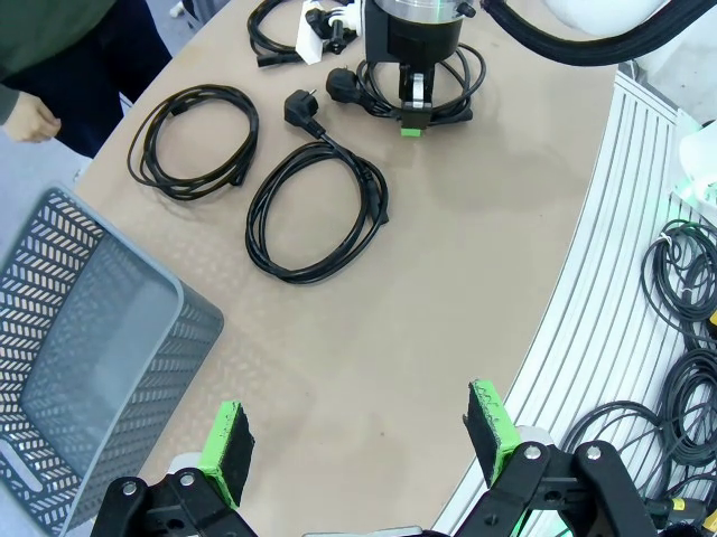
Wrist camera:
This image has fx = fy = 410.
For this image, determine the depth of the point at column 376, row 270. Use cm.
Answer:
42.4
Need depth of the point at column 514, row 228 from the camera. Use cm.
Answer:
43.4
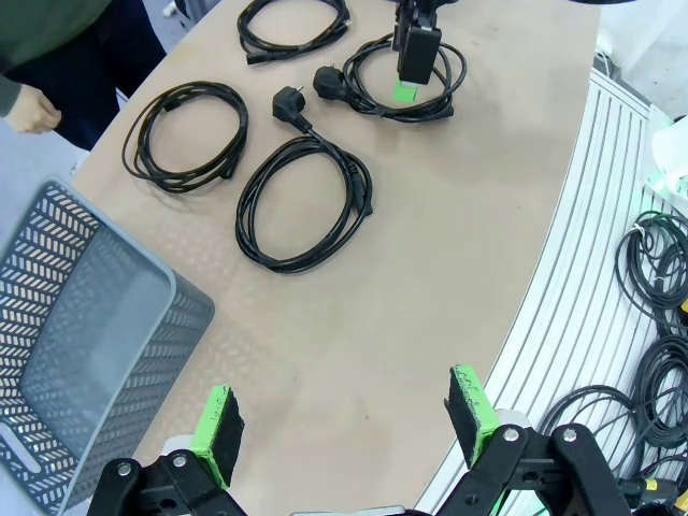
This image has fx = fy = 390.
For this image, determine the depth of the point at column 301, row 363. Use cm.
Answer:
40.1
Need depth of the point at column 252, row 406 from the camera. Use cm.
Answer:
39.0
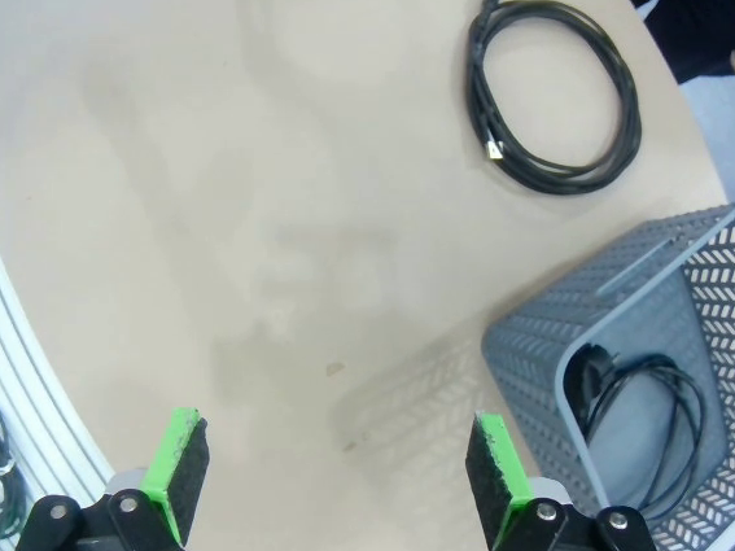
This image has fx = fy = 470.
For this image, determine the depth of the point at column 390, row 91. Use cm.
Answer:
32.3
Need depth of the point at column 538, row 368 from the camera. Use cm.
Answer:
23.7
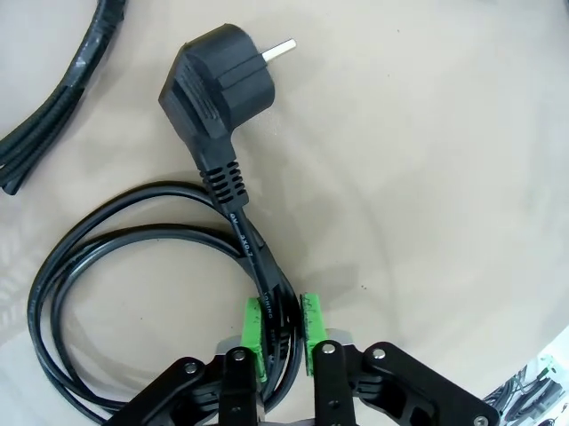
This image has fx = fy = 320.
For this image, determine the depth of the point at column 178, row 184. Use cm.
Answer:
13.6
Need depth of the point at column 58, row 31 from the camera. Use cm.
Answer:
10.6
